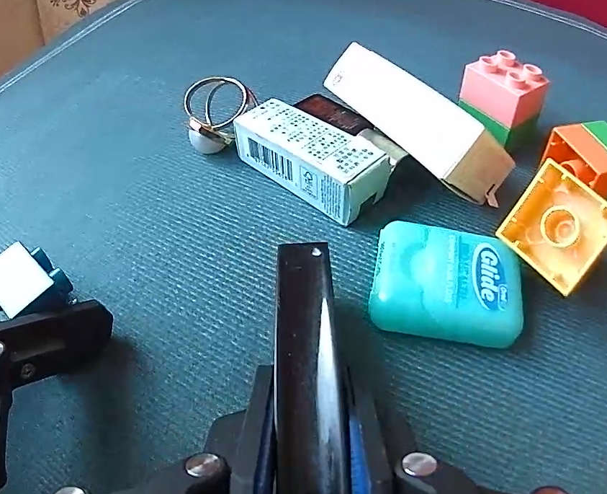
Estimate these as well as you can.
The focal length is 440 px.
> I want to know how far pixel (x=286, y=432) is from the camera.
~3.6 inches
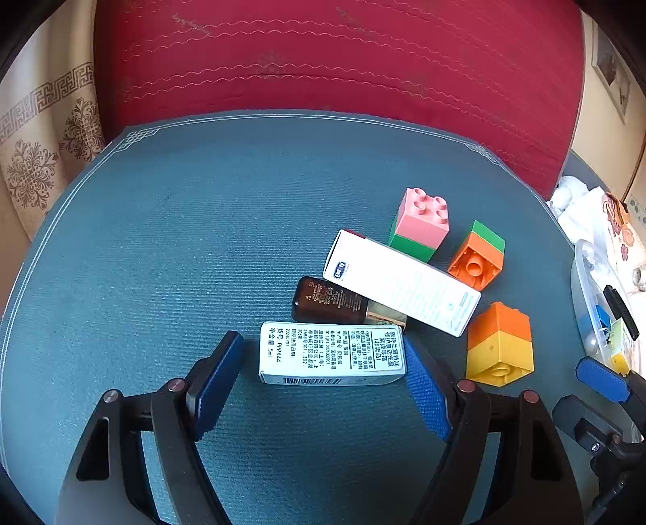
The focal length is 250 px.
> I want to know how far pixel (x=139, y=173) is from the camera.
~8.4 inches
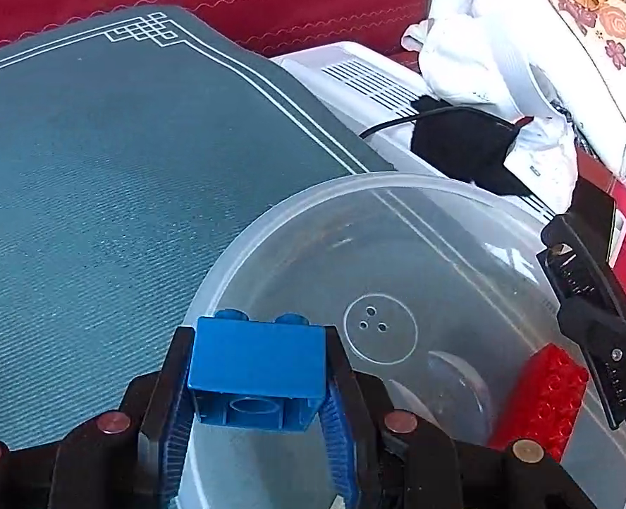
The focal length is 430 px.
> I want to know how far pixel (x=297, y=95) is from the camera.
~12.7 inches
